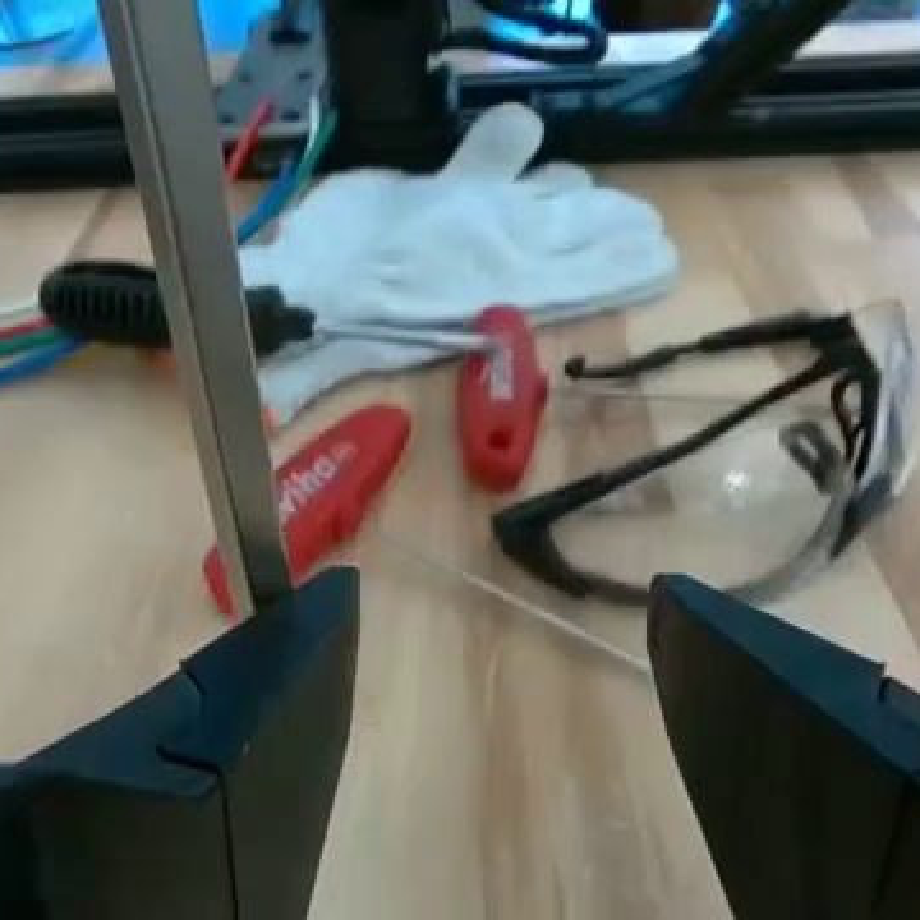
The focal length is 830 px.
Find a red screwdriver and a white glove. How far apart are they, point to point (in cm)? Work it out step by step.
Red screwdriver: at (499, 382), depth ~ 24.6 cm
White glove: at (407, 251), depth ~ 29.5 cm
Difference in the image plane ~ 5.9 cm
Depth difference = 29.5 - 24.6 = 4.9 cm
Straight-line distance = sqrt(difference in the image plane**2 + depth difference**2) = sqrt(5.9**2 + 4.9**2) = 7.7 cm
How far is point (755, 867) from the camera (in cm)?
7.8
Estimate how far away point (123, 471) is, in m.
0.25
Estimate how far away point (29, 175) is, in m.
0.39
